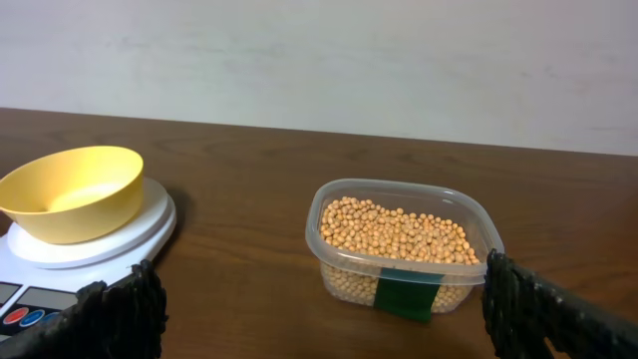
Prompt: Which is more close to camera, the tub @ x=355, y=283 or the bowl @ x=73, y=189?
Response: tub

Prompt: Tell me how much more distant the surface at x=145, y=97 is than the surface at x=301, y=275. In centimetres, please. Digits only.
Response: 31.4

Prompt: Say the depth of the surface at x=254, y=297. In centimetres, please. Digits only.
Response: 29.3

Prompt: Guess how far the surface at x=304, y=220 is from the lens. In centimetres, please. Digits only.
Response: 38.9

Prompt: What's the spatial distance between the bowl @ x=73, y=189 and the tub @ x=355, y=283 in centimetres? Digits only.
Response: 30.7

